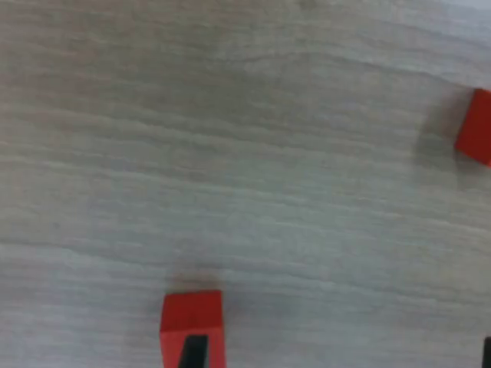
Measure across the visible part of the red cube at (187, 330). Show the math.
Physical span ≈ 2.5 cm
Edge pixels: (159, 332), (223, 328)
Span in the image = √((223 - 159)² + (332 - 328)²) = 64 px
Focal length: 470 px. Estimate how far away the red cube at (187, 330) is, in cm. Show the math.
Depth = focal length × physical span / span in the image = 470 × 2.5 / 64 = 18.4 cm
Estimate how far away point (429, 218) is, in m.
0.21
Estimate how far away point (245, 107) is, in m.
0.18
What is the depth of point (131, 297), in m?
0.21
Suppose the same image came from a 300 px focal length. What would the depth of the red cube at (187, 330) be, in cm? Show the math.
Depth = focal length × physical span / span in the image = 300 × 2.5 / 64 = 11.7 cm
